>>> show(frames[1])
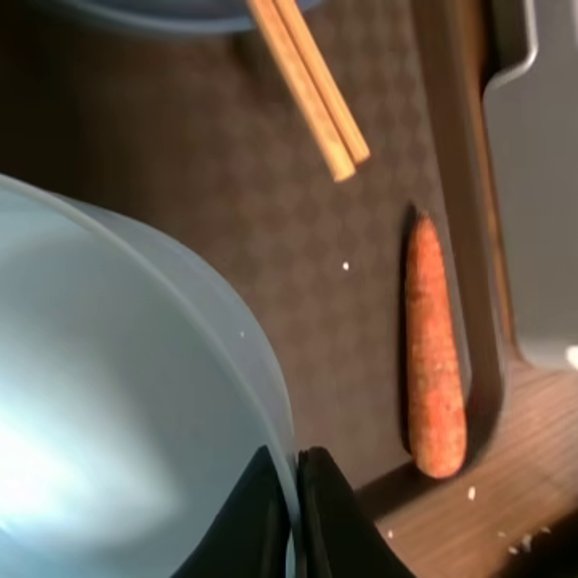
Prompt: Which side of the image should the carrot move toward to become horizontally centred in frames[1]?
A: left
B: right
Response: A

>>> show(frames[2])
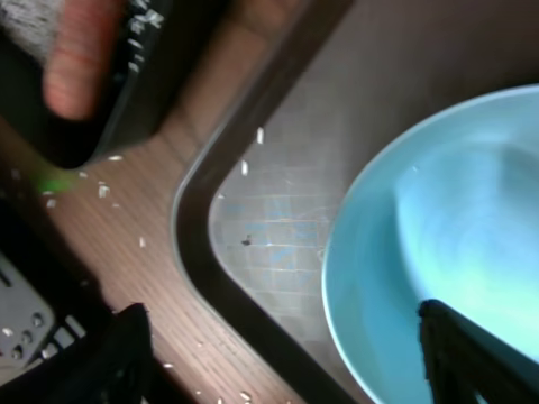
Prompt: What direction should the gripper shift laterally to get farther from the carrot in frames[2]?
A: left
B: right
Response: B

